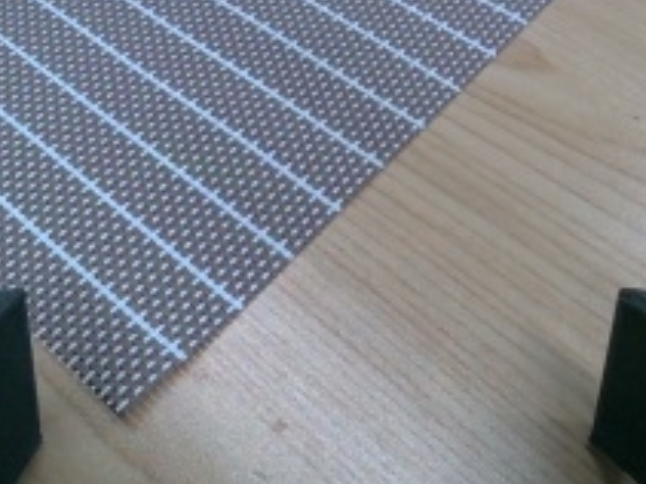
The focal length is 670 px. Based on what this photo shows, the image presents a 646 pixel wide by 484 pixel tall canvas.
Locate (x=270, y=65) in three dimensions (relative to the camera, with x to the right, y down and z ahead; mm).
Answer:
(-11, -35, 136)

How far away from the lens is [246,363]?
0.338 feet

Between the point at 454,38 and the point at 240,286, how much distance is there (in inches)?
2.86

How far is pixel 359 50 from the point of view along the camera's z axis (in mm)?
140

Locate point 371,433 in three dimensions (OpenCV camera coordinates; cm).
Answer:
(0.7, 2.9, 9.9)

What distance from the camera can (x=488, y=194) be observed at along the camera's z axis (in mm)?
124

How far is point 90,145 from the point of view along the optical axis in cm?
12.3

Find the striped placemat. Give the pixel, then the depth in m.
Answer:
(151, 99), 0.129 m

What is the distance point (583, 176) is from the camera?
0.128m

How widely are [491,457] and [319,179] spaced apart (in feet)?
0.181

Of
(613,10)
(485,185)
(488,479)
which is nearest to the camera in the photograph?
(488,479)

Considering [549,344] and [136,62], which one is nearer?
[549,344]

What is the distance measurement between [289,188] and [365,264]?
2.0 centimetres

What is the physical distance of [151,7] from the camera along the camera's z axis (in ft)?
0.469

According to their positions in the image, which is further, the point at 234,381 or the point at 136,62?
the point at 136,62

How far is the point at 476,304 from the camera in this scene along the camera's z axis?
4.40 inches

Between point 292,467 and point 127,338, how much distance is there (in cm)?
3.3

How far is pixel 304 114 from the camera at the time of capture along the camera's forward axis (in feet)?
0.427
